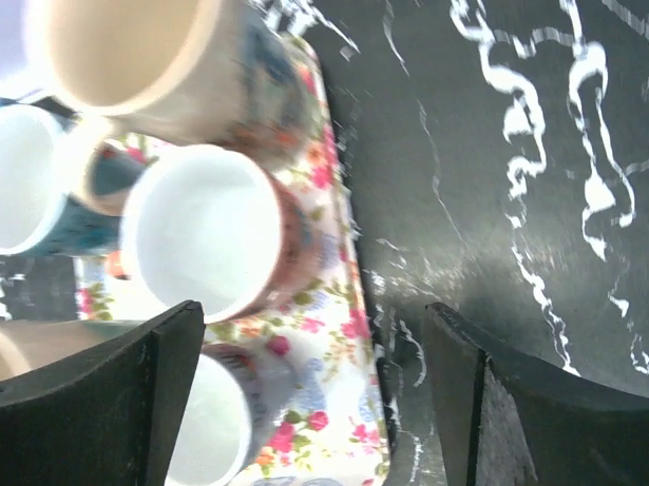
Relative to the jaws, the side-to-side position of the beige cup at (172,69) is 53 mm to the left.
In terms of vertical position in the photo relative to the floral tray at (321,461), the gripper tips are further up.
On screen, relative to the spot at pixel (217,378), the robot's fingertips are higher.
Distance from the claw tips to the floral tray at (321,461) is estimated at 182 mm.
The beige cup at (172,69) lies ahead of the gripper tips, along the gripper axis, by 87 mm.
